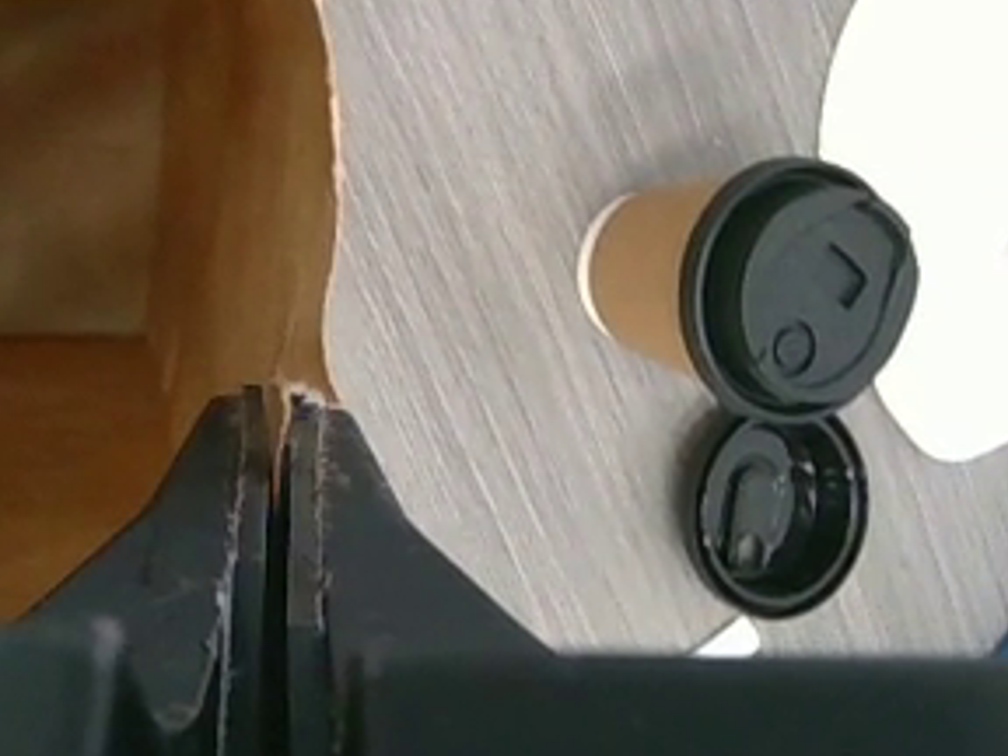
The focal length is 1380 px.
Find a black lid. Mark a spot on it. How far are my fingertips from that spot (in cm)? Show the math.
Where the fingertips would meet: pixel (287, 416), depth: about 14.9 cm
Black lid: pixel (803, 271), depth: about 43.9 cm
Ahead = object depth - fingertip depth = 43.9 - 14.9 = 29.0 cm
Right of the fingertips: about 16.0 cm
Down from the fingertips: about -1.1 cm
Total distance = sqrt(ahead^2 + right^2 + down^2) = sqrt(29.0^2 + 16.0^2 + (-1.1)^2) = 33.1 cm
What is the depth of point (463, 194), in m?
0.509
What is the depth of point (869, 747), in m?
0.033
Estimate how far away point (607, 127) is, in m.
0.530
